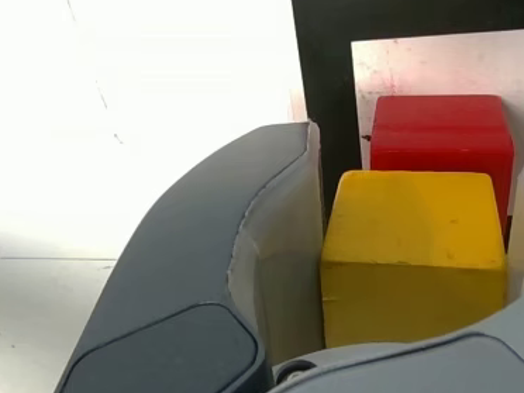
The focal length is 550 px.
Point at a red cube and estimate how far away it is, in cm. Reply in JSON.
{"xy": [451, 133], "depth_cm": 15.7}
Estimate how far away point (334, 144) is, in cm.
20.3
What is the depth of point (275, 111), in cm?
20.0
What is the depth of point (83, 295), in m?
0.265
